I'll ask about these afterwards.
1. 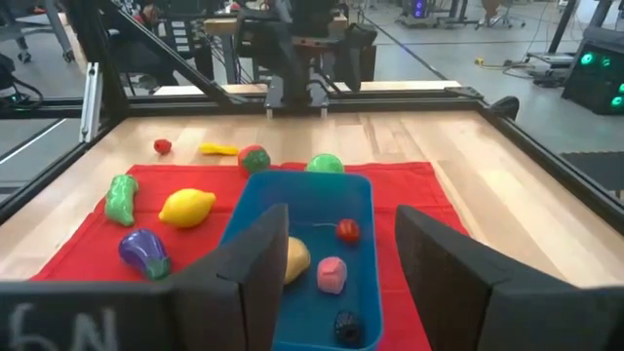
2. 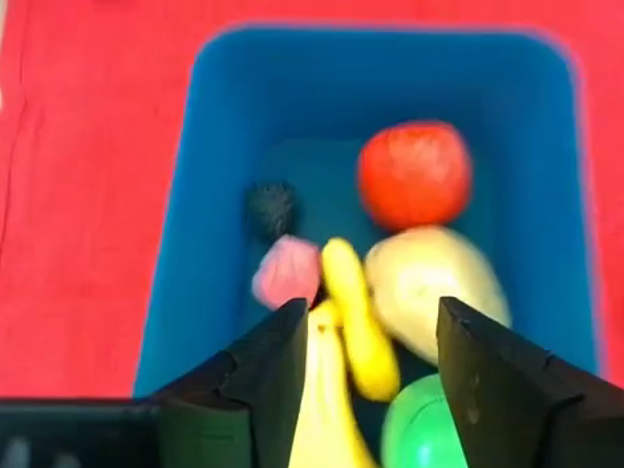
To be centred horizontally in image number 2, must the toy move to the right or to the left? left
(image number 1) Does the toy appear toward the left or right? left
